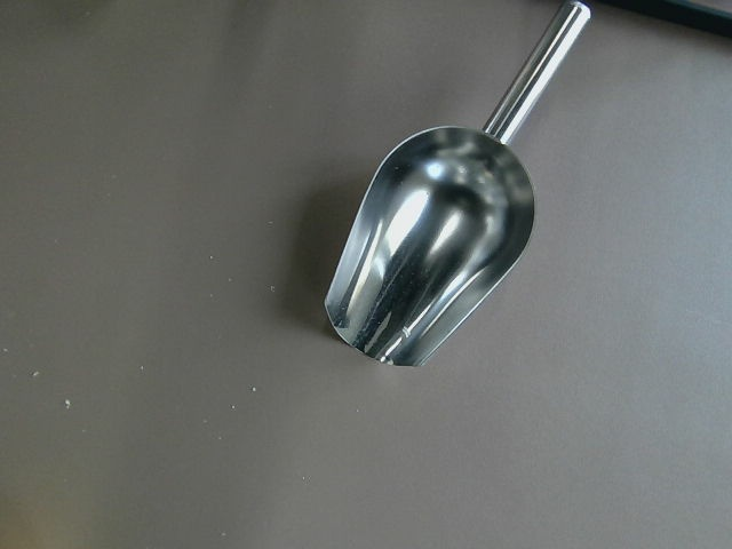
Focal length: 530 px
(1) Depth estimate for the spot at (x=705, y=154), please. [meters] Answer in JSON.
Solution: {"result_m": 0.363}
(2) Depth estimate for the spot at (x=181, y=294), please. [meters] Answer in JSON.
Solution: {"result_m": 0.335}
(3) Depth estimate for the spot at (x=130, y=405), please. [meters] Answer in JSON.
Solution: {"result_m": 0.325}
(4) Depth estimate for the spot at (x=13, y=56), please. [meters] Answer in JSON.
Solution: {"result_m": 0.350}
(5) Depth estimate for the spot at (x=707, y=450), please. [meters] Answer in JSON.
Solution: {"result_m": 0.338}
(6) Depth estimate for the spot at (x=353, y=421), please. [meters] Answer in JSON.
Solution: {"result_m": 0.330}
